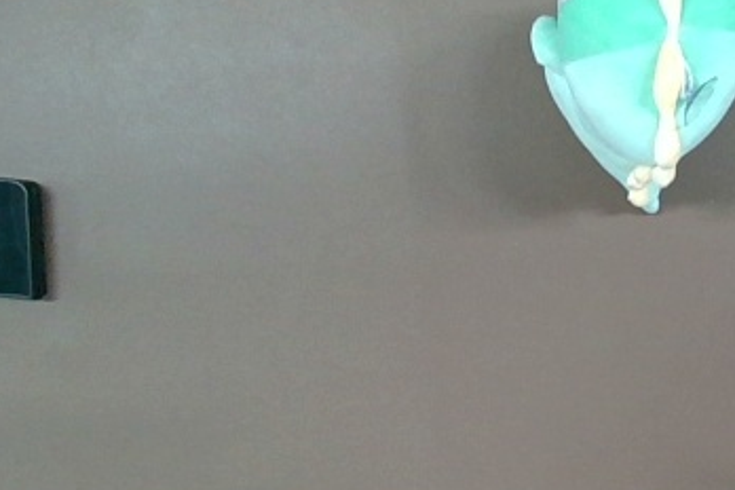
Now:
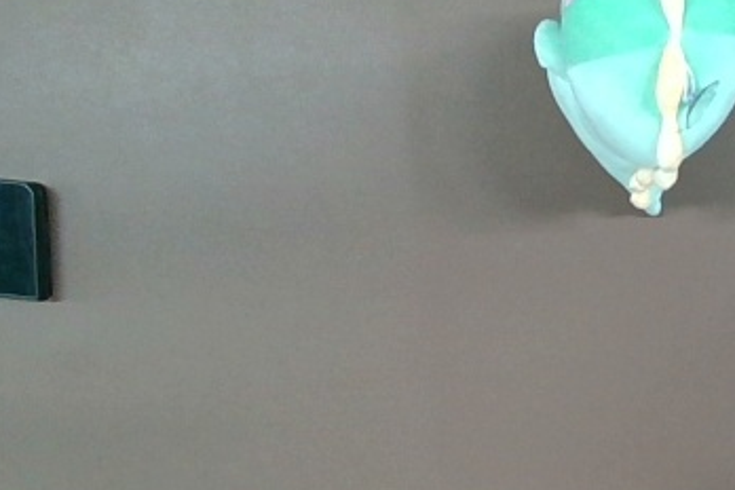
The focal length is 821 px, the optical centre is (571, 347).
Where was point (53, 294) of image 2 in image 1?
[48, 293]
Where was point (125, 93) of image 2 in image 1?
[120, 91]
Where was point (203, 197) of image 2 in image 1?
[199, 195]
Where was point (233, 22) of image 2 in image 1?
[228, 19]
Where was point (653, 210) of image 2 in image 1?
[651, 207]
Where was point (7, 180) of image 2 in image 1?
[0, 178]
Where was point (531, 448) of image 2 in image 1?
[528, 447]
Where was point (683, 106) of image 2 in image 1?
[681, 103]
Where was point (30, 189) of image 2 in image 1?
[24, 187]
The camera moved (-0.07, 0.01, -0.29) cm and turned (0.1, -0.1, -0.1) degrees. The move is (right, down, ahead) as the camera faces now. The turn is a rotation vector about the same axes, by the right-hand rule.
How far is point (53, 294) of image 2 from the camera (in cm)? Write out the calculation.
Same point in image 1: (48, 293)
Lens distortion: small
Corrected for the turn = (48, 293) rotated by (-0.1, 0.1, 0.1) degrees = (50, 294)
Shift in x = 50 - 53 = -3 px, too small to triangulate
Estimated depth ≈ 60.0 cm
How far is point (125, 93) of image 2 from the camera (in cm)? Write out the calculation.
Same point in image 1: (120, 91)
Lens distortion: small
Corrected for the turn = (120, 91) rotated by (-0.1, 0.1, 0.1) degrees = (123, 92)
Shift in x = 123 - 125 = -2 px, too small to triangulate
Estimated depth ≈ 57.0 cm
